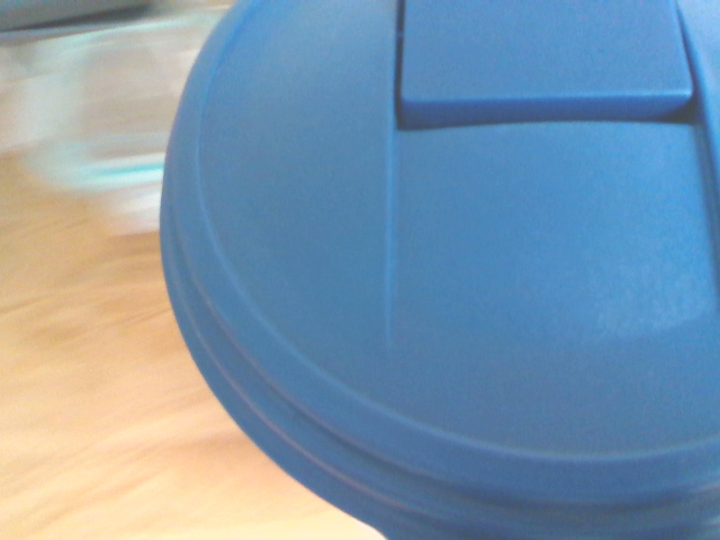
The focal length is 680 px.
> please estimate depth for the surface at (x=78, y=386)
38.5cm.
> Tell me the distance from the viewpoint to the surface at (x=152, y=468).
36.6cm.
> How far away does the surface at (x=33, y=294) sit from the point where this was shot?
40.7cm.
> Guess how far the surface at (x=92, y=352) is from the lens.
39.2cm.
